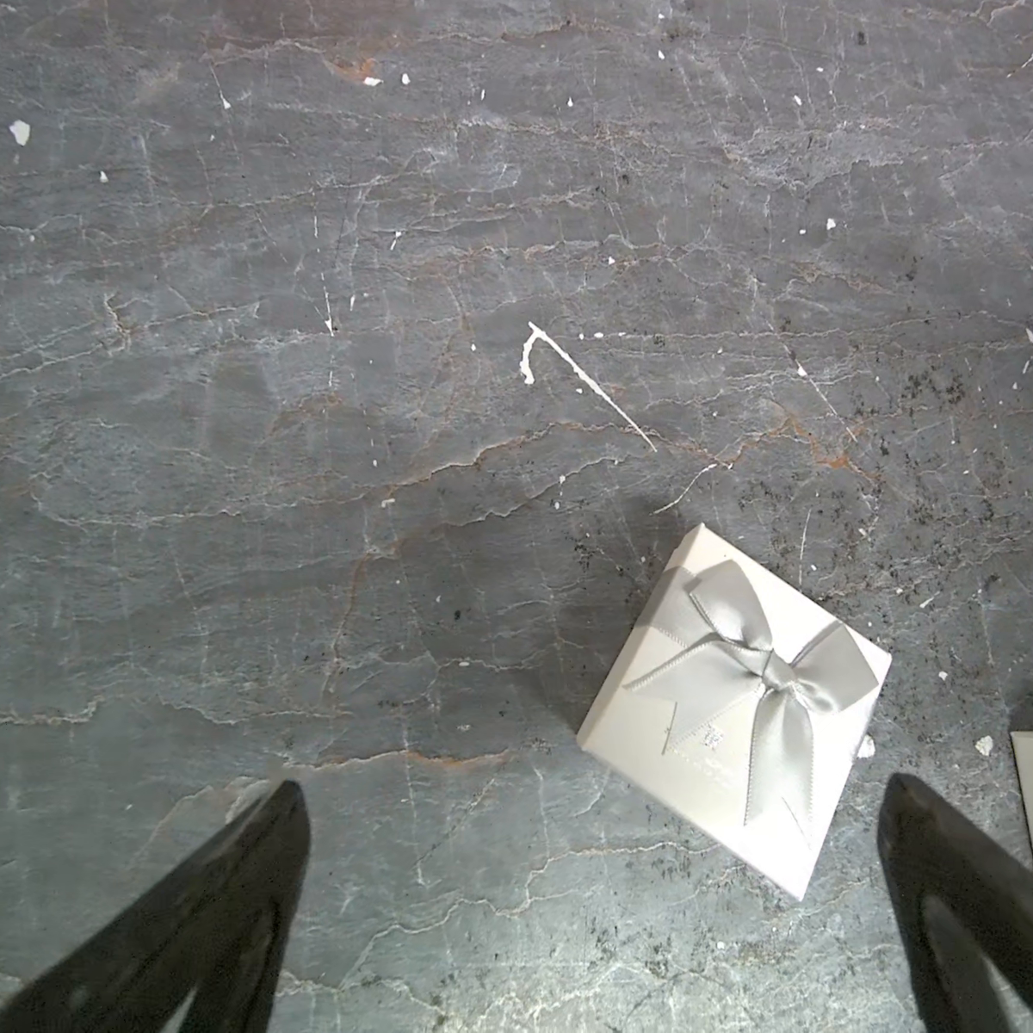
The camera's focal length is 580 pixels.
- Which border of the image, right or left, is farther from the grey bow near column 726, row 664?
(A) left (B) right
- A
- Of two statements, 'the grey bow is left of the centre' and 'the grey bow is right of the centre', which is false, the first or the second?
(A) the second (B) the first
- B
